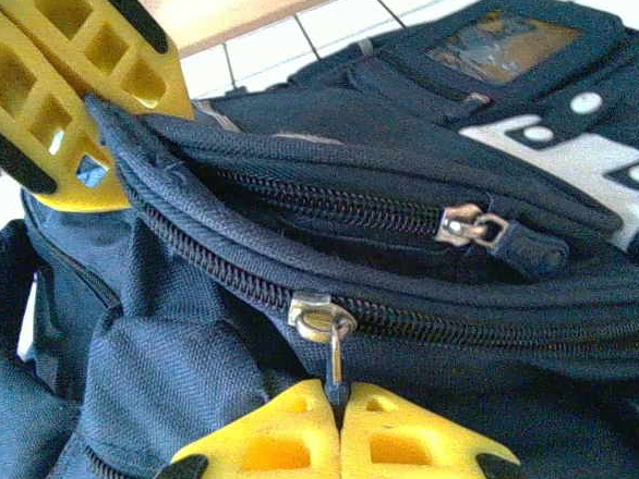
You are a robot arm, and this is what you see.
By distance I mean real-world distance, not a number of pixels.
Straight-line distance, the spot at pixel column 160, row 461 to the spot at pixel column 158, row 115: 3.3in.
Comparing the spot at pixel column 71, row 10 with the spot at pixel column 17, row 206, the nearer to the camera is the spot at pixel column 71, row 10.
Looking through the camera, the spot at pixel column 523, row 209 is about 4.3in away.
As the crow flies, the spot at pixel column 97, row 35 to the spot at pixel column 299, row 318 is 3.5in.
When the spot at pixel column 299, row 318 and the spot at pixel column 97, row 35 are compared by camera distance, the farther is the spot at pixel column 97, row 35.
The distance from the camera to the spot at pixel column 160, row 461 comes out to 4.1in.
